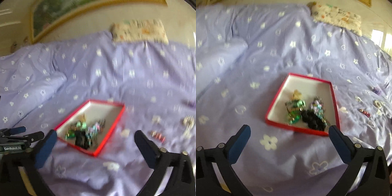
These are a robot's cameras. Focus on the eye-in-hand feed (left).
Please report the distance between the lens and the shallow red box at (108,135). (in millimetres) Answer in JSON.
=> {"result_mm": 280}
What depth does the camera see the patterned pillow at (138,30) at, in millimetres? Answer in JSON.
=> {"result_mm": 540}
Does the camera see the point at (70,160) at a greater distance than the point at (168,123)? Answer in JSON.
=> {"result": false}
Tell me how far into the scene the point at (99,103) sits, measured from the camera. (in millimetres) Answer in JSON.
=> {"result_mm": 507}
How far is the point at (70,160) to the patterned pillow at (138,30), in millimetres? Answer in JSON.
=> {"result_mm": 877}
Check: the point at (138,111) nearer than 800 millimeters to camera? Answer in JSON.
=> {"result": true}
